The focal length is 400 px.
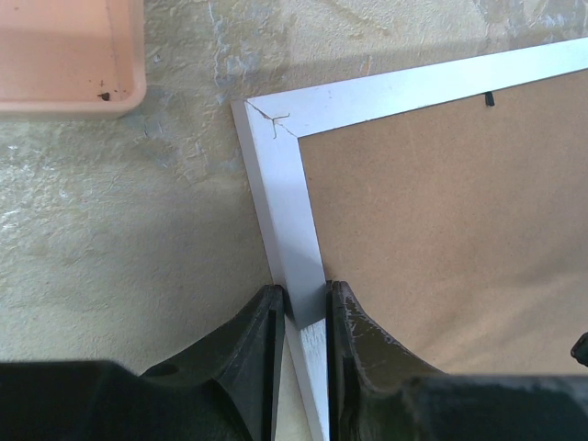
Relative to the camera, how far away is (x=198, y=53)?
0.127 metres

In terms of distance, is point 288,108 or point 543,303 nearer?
point 288,108

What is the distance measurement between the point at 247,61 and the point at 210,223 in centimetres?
5.6

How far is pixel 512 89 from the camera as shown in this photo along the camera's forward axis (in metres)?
0.180

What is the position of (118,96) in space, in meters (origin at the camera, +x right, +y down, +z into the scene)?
(-0.051, -0.036, 0.119)

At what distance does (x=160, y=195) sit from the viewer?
0.130 metres

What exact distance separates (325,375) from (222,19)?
13.5 centimetres

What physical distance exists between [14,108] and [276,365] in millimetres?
103

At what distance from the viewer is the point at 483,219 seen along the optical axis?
18.5cm

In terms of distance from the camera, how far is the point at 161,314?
5.35 inches

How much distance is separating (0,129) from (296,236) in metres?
0.091

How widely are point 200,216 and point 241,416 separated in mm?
73

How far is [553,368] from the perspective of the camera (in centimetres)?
23.6

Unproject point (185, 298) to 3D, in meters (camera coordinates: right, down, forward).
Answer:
(-0.037, 0.027, 0.138)

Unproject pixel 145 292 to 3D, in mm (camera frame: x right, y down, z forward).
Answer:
(-48, 24, 133)

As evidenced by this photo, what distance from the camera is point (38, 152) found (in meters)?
0.114

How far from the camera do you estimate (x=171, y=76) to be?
0.410 ft

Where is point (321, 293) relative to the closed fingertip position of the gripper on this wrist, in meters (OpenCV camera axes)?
(0.006, 0.002, 0.004)

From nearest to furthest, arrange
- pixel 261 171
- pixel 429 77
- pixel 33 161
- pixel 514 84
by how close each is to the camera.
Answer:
pixel 33 161 → pixel 261 171 → pixel 429 77 → pixel 514 84

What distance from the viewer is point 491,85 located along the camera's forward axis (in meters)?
0.174

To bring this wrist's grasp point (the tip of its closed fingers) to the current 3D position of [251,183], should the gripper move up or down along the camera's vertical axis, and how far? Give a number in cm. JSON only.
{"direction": "up", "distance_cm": 3.9}

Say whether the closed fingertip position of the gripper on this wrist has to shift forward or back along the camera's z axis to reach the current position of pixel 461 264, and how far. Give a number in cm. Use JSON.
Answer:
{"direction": "forward", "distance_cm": 3.5}

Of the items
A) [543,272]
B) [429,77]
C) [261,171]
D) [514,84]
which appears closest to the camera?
[261,171]

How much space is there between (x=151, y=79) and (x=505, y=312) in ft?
0.657

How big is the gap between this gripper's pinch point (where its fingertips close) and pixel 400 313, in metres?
0.050

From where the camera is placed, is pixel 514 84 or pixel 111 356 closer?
pixel 111 356

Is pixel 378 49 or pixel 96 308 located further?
pixel 378 49
